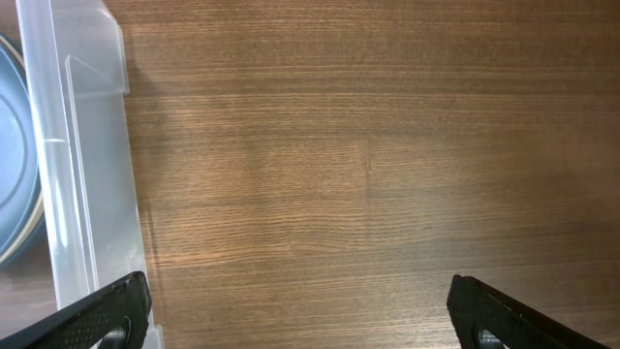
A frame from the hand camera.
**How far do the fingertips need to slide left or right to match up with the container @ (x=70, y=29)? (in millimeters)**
Left 127 mm.

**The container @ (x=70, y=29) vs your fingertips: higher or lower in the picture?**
Higher.

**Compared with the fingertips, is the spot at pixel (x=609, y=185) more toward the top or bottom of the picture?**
Top.

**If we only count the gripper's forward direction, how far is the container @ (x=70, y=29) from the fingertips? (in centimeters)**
10.9 cm.

